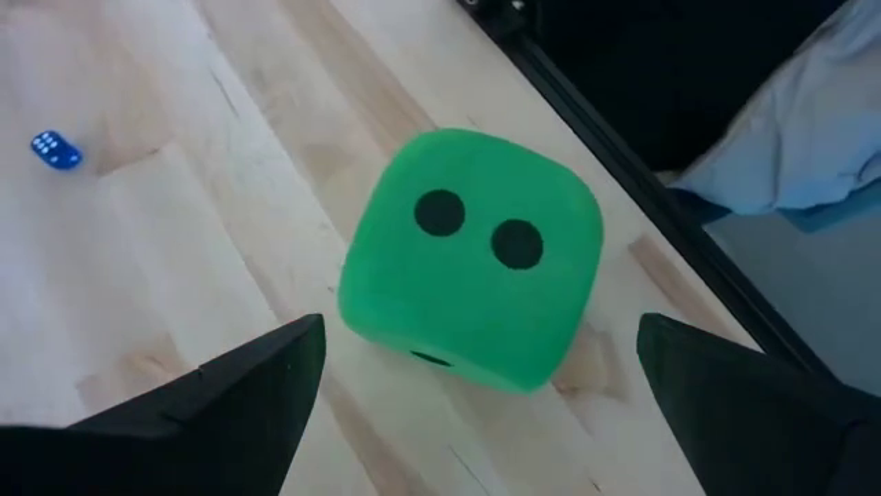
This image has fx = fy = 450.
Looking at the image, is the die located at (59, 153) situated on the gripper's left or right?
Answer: left
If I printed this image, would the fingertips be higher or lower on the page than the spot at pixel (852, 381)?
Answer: higher
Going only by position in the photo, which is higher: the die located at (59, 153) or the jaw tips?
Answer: the die located at (59, 153)
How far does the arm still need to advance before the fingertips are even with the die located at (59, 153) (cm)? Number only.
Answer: 12.7
